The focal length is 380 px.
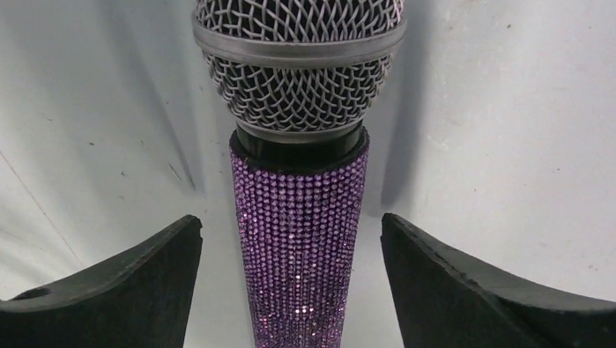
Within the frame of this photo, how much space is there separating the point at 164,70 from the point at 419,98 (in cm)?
8.8

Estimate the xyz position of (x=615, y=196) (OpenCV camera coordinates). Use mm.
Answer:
(119, 9, 151)

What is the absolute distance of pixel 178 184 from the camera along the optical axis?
0.503ft

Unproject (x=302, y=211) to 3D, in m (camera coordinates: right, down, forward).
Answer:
(-0.002, 0.011, 0.106)

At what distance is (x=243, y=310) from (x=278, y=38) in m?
0.158

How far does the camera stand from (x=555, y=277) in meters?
0.176

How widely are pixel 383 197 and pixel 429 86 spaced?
0.155ft

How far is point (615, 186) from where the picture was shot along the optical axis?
0.149 metres

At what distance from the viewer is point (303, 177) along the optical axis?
9.8 cm

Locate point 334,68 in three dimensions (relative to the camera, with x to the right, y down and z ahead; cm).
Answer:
(0.5, -2.2, 8.0)

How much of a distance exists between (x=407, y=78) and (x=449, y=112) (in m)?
0.020

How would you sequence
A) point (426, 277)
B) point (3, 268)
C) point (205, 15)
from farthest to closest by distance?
point (3, 268), point (426, 277), point (205, 15)

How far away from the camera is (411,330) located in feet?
0.379

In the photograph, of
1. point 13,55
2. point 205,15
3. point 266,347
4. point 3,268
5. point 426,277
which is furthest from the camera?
point 3,268

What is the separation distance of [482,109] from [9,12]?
6.35 inches

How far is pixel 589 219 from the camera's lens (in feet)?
0.517

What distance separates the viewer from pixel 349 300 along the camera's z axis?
7.39 inches

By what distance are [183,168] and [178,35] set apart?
52 millimetres

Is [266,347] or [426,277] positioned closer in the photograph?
[426,277]

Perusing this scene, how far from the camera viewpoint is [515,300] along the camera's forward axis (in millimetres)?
67

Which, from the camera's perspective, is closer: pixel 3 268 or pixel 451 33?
pixel 451 33

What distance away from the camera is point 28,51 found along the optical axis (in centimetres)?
12.5
